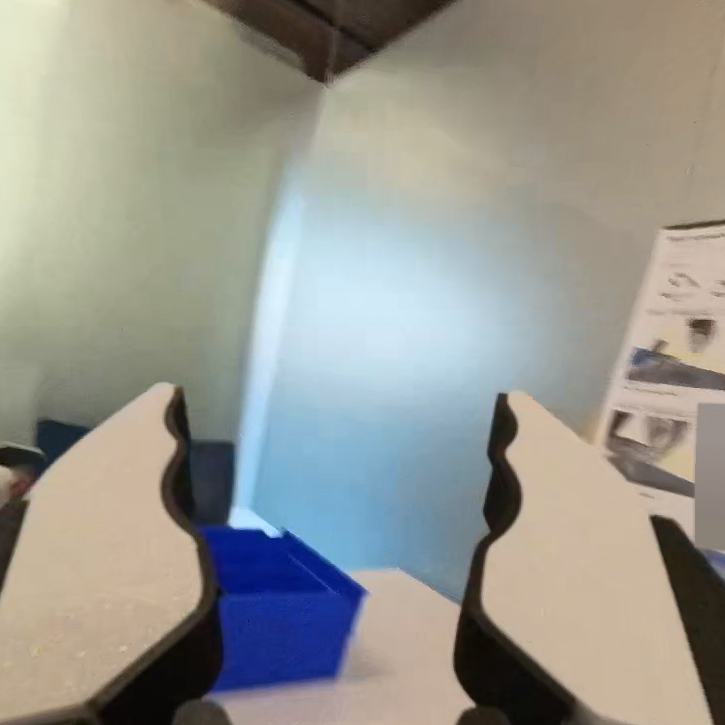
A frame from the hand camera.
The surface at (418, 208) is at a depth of one hundred seventeen centimetres.
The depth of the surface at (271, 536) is seventy-two centimetres.
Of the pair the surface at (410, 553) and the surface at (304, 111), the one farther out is the surface at (304, 111).
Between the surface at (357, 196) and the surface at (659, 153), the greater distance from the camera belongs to the surface at (357, 196).
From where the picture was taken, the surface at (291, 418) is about one hundred forty-four centimetres away.
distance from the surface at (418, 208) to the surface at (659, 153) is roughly forty-eight centimetres
